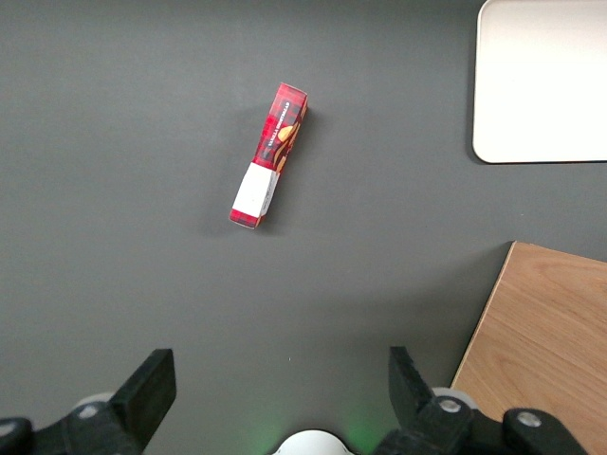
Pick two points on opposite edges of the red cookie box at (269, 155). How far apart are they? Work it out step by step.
Actual size ≈ 20.9 cm
Opposite edges: (242, 226), (296, 88)
Apparent size = √((296 - 242)² + (226 - 88)²) = 148 px
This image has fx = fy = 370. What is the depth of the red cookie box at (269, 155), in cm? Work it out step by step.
Depth = focal length · actual size / apparent size = 370 · 20.9 / 148 = 52.2 cm
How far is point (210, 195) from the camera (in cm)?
62.8
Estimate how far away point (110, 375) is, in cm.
67.1
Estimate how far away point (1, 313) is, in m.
0.654
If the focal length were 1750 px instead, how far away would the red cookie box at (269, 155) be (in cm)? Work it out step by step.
Depth = focal length · actual size / apparent size = 1750 · 20.9 / 148 = 247.1 cm
